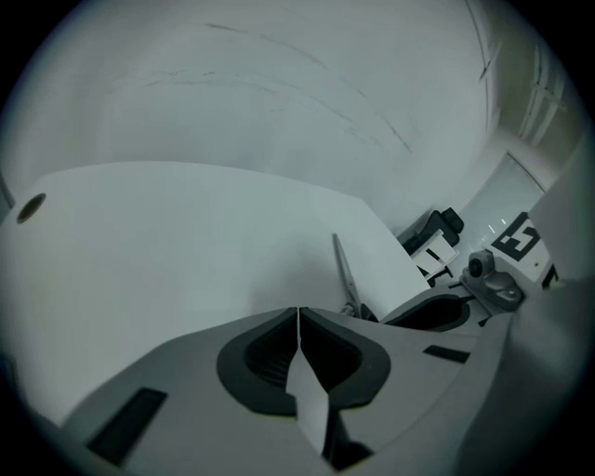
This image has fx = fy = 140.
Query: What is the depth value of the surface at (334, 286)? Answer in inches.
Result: 6.1 in.
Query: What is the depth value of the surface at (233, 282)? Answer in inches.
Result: 4.5 in.
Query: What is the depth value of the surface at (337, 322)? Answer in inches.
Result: 3.3 in.
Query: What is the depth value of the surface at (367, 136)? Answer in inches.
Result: 18.0 in.
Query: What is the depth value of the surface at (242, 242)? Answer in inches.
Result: 5.7 in.
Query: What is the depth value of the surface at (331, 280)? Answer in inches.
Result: 6.3 in.
